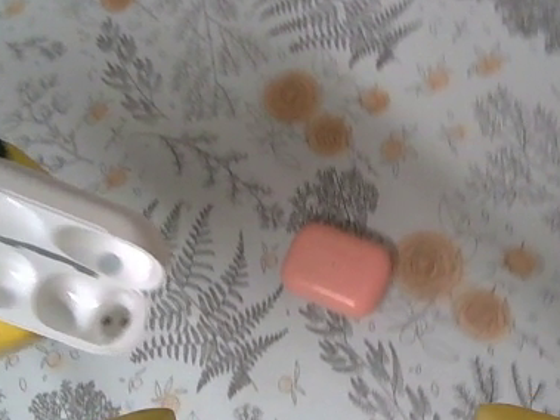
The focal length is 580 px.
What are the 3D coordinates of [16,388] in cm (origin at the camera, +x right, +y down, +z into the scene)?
(-15.7, 10.6, 35.3)

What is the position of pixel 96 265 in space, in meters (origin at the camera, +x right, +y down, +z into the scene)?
(-0.047, 0.014, 0.153)

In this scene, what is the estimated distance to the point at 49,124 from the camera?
0.427 meters

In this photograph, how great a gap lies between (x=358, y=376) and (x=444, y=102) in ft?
0.595

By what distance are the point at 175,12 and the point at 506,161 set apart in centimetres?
26.9

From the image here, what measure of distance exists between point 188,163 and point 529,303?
0.230 meters

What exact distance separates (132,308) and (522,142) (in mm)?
276

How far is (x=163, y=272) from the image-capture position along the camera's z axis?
148mm

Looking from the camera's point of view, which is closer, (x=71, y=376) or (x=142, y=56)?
(x=71, y=376)

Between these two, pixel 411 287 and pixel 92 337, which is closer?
pixel 92 337

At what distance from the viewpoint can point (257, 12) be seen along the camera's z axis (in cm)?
42.9

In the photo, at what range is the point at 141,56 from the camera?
435 millimetres

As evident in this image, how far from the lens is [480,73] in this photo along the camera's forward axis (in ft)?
1.219

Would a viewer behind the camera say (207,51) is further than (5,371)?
Yes

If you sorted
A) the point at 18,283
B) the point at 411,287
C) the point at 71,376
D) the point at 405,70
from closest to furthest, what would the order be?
the point at 18,283 → the point at 411,287 → the point at 71,376 → the point at 405,70

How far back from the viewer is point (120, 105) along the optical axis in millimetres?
421

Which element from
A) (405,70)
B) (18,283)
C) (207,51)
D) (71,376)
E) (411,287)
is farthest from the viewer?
(207,51)

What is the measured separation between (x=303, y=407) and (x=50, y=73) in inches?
12.21

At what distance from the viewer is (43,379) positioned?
35.2 cm

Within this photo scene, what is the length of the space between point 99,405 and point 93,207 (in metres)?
0.232

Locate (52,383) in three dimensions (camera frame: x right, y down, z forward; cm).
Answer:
(-13.4, 10.3, 35.0)

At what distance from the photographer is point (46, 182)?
14.5cm

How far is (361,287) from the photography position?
31.3 centimetres
